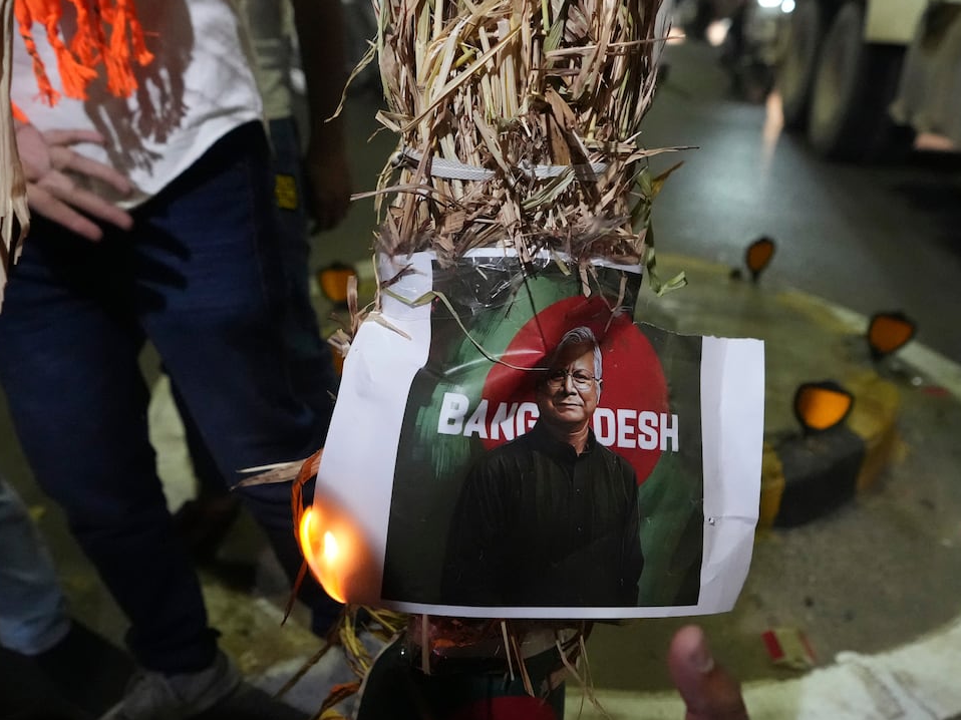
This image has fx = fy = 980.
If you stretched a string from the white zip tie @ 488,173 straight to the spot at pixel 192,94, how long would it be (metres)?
My estimate is 0.487 m.
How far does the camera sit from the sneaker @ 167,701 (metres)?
Somewhere near 1.503 m.
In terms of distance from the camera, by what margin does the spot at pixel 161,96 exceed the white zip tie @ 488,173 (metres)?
About 0.297 m further away.
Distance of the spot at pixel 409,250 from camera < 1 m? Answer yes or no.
yes
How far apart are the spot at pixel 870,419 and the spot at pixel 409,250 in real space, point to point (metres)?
My estimate is 1.518 m.
